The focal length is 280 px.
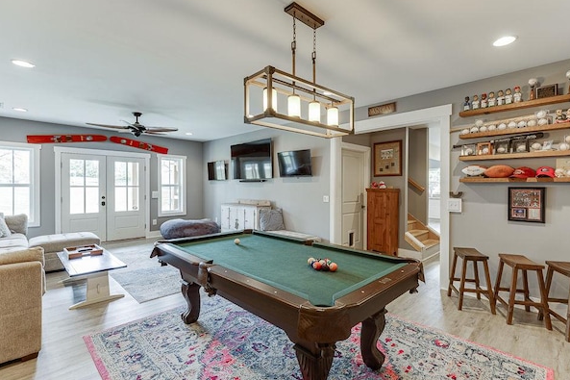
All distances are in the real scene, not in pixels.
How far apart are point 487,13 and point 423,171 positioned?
398cm

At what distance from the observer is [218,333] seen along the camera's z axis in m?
2.60

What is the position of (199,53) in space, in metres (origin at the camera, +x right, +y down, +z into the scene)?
(-0.81, -1.30, 2.71)

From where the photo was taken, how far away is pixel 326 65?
9.60ft

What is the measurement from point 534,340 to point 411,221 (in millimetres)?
3396

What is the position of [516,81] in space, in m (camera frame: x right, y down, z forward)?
(2.51, -1.18, 3.01)

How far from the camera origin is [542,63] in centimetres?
282

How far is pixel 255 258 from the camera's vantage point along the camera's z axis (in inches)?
91.6

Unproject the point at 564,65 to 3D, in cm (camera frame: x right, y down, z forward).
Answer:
(275, -122, 272)

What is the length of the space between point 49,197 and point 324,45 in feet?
20.8

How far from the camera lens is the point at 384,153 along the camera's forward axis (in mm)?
5495

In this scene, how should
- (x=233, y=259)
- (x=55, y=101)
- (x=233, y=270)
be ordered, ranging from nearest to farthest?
(x=233, y=270), (x=233, y=259), (x=55, y=101)

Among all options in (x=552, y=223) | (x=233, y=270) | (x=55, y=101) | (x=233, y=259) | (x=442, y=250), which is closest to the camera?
(x=233, y=270)

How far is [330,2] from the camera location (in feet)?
6.24

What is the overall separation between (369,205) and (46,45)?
499 centimetres

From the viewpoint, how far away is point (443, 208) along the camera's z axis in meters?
3.52

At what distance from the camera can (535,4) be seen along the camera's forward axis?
1907mm

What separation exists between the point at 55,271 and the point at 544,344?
6.02 meters

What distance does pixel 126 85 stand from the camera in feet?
11.9

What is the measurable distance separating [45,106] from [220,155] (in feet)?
11.9

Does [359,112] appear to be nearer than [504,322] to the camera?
No

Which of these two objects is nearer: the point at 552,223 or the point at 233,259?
the point at 233,259

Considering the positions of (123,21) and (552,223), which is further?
(552,223)
